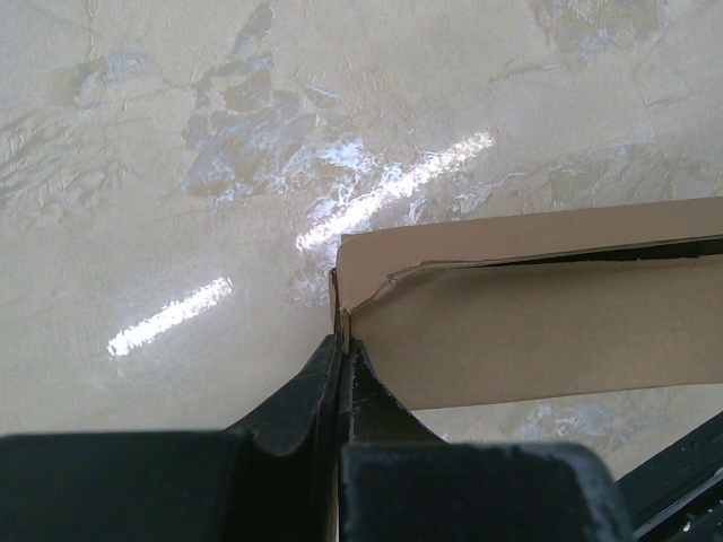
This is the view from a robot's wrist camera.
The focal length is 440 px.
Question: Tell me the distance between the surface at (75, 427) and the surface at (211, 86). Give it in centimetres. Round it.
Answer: Around 20 centimeters.

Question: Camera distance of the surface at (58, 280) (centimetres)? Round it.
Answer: 23 centimeters from the camera.

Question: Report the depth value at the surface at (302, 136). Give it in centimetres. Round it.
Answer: Looks like 25 centimeters.

